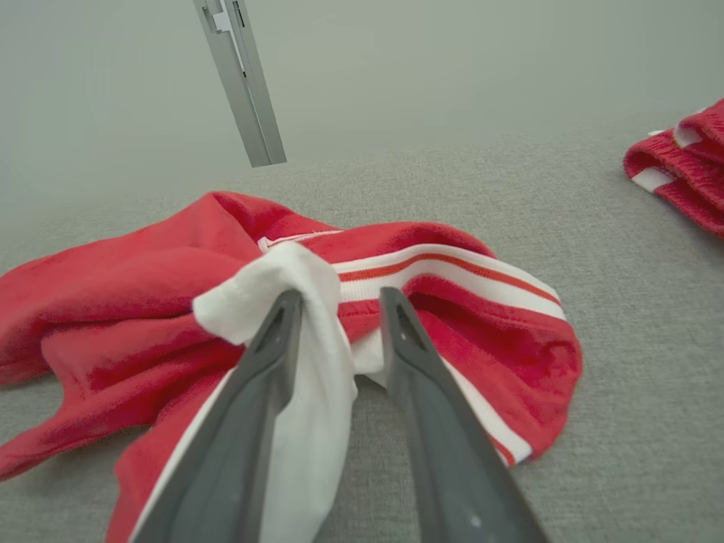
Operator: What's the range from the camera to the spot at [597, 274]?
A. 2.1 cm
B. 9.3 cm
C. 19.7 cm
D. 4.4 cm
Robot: C. 19.7 cm
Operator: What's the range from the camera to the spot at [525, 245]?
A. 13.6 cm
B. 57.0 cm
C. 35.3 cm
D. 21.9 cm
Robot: D. 21.9 cm
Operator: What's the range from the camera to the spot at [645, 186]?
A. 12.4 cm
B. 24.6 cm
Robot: B. 24.6 cm
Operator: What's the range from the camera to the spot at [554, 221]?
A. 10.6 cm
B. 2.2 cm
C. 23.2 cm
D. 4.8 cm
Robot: C. 23.2 cm
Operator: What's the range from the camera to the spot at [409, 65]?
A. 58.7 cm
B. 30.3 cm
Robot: A. 58.7 cm
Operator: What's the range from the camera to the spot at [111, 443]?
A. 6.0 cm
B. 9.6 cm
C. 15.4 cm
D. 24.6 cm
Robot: C. 15.4 cm
